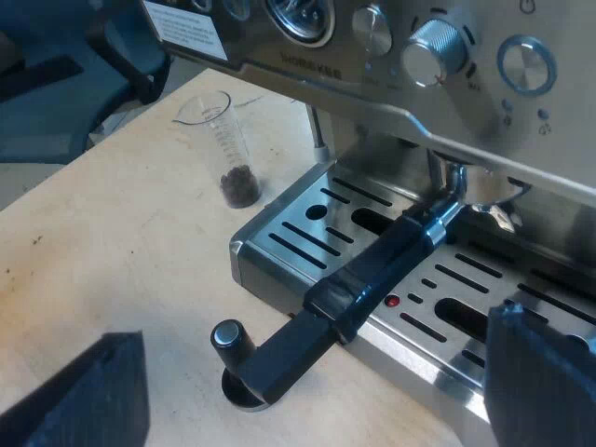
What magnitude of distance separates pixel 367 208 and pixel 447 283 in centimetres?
10.2

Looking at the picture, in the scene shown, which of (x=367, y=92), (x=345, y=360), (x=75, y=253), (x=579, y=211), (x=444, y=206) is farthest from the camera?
(x=75, y=253)

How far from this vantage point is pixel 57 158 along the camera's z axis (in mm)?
1262

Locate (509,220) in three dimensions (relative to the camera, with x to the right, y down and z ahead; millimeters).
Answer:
(118, -8, 331)

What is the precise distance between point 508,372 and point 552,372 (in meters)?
0.01

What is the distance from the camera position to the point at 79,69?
1506 mm

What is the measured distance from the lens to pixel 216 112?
55.8 cm

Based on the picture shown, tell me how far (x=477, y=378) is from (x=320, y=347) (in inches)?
4.86

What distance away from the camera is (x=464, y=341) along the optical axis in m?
0.36

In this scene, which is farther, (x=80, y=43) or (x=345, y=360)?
(x=80, y=43)

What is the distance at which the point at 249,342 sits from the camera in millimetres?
407

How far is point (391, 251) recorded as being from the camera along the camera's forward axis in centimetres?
29.1

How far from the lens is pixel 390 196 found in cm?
47.1

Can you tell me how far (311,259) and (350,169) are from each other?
0.10m

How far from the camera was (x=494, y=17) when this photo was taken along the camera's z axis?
6.89 inches

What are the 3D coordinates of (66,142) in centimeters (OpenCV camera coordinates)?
(-53.1, -20.4, 127.1)

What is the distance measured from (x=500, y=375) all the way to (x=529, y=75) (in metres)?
0.11

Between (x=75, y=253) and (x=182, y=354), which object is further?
(x=75, y=253)

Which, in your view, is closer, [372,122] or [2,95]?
[372,122]

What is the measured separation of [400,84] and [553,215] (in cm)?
19.7

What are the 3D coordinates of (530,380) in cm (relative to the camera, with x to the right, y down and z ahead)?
(3.6, 2.4, 9.3)

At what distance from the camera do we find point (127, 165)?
2.305ft

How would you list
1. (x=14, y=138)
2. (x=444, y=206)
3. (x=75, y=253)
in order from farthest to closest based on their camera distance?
(x=14, y=138), (x=75, y=253), (x=444, y=206)
